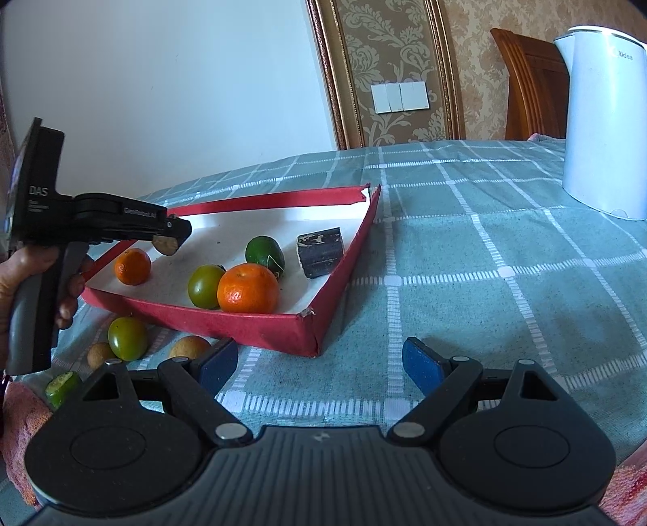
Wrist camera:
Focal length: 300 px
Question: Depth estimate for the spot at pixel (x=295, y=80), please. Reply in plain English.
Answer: The spot at pixel (x=295, y=80) sits 793 mm from the camera.

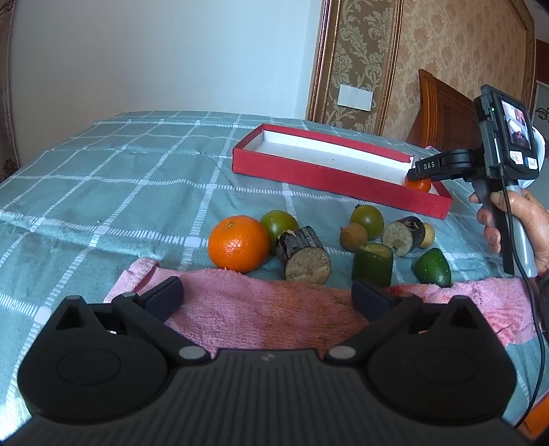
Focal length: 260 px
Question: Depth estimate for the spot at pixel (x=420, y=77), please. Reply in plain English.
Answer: The spot at pixel (x=420, y=77) sits 998 mm from the camera.

